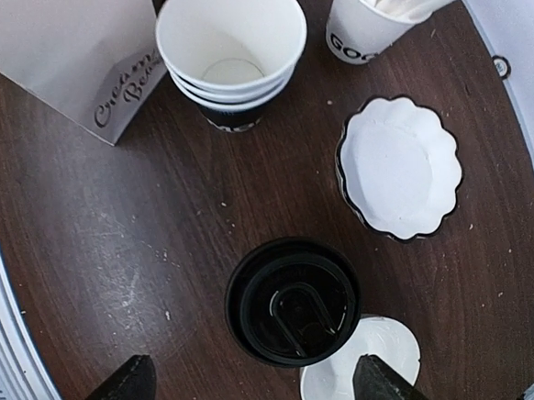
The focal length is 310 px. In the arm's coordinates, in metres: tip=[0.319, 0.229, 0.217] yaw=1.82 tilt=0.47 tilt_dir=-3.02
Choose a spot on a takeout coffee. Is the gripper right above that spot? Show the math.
Takeout coffee: pixel (293, 300)
Where the gripper would land: (245, 311)
Offset right in the image ≈ 0.028 m
Offset up in the image ≈ 0.006 m
Image right, in the arm's axes = (cos(yaw), sin(yaw)) = (cos(1.82), sin(1.82)) = (-0.247, 0.969)
Image up, in the arm's axes = (-sin(yaw), cos(yaw)) = (-0.969, -0.247)
Move = offset right × image right + offset up × image up = 0.028 × (-0.247, 0.969) + 0.006 × (-0.969, -0.247) = (-0.013, 0.026) m
New position = tip + move = (0.319, 0.229) + (-0.013, 0.026) = (0.306, 0.255) m
Length of the move = √((-0.013)² + 0.026²) = 0.029 m
Lined up (within 0.02 m)? 0.029 ≥ 0.02, so no
